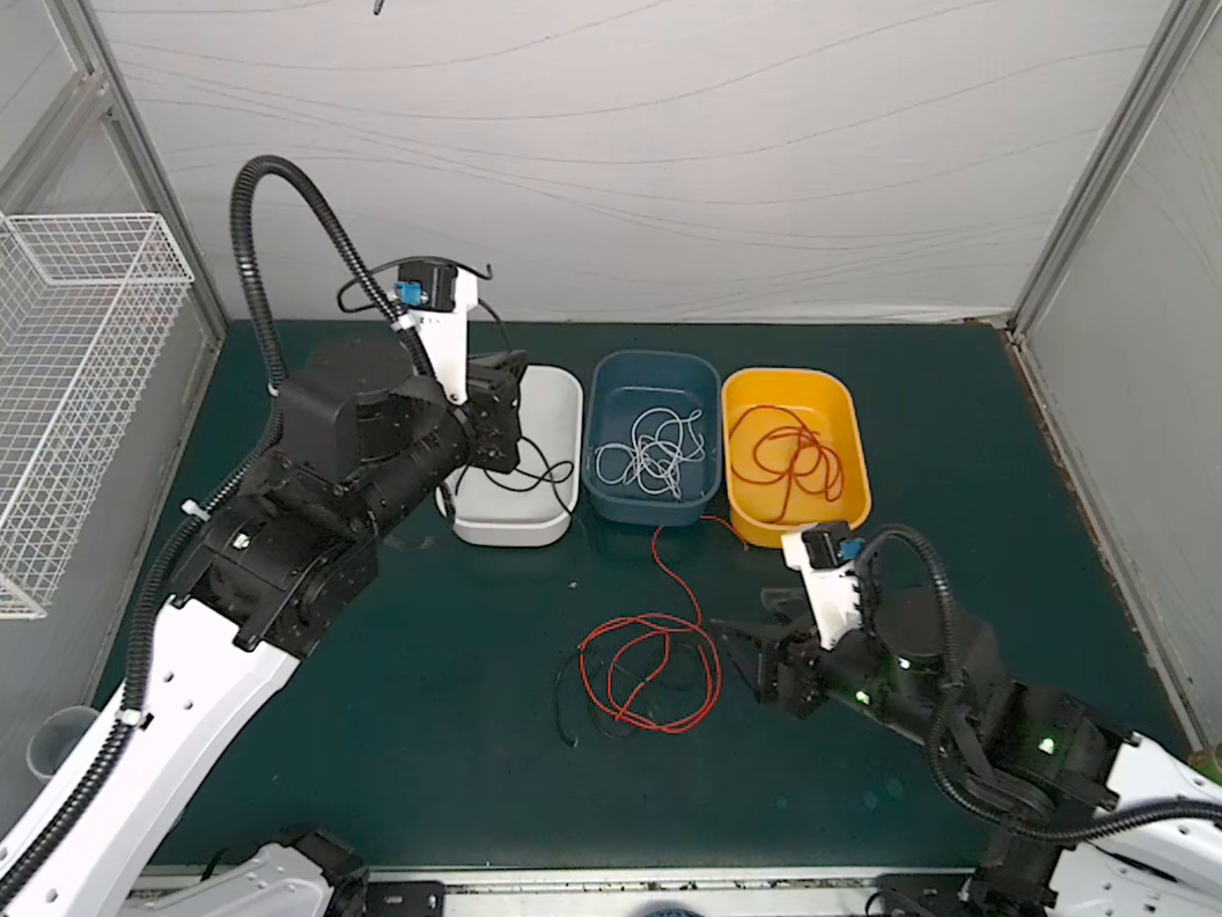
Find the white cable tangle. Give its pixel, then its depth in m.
(661, 438), 1.067 m
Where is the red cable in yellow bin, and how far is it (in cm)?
(768, 442), 110.0 cm
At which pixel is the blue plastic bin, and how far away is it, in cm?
(652, 440), 106.2 cm
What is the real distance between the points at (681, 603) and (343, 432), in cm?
60.9
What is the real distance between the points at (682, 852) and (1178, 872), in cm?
40.8
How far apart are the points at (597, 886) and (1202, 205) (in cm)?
94.1
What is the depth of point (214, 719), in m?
0.416
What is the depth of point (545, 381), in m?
1.108
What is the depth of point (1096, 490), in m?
1.119
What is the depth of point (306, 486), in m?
0.475
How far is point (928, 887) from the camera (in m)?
0.775
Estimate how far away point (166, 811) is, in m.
0.417
